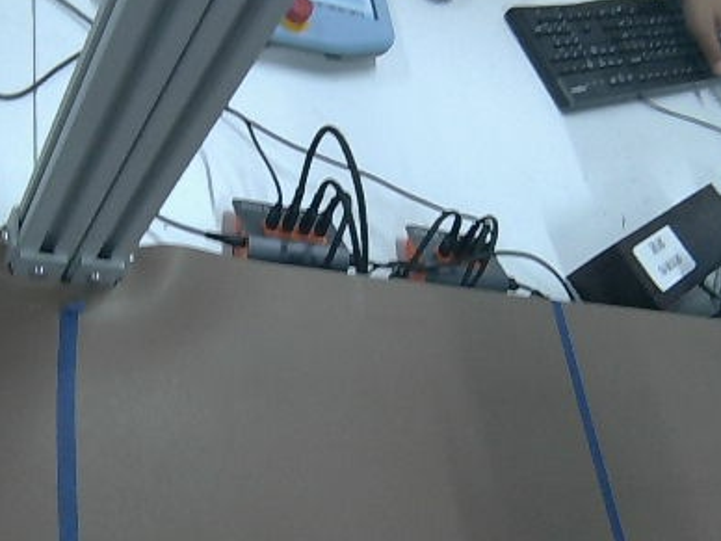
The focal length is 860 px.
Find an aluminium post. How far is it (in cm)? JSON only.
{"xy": [184, 65], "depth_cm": 36.5}
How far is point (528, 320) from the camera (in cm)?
68.6
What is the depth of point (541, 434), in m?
0.637
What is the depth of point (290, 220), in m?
0.703
